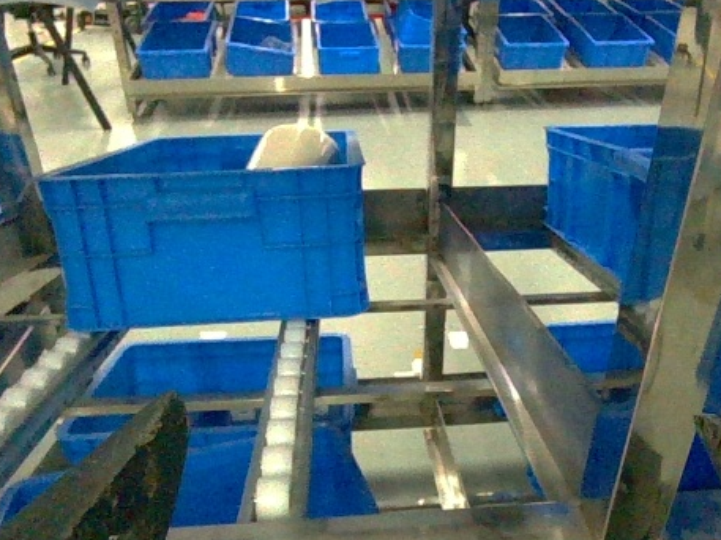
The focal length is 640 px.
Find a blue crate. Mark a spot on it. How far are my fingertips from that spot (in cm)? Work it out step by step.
Where the fingertips would meet: pixel (459, 418), depth ≈ 10.0 cm
Blue crate: pixel (205, 232), depth ≈ 63.0 cm
Ahead = object depth - fingertip depth = 63.0 - 10.0 = 53.0 cm
Right of the fingertips ≈ -20.3 cm
Down from the fingertips ≈ -6.3 cm
Total distance = sqrt(ahead^2 + right^2 + down^2) = sqrt(53.0^2 + (-20.3)^2 + (-6.3)^2) = 57.1 cm
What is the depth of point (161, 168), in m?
0.967
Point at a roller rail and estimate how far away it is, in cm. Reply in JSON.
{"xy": [284, 416], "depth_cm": 52.6}
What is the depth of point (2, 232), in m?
0.941
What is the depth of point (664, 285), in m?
0.289
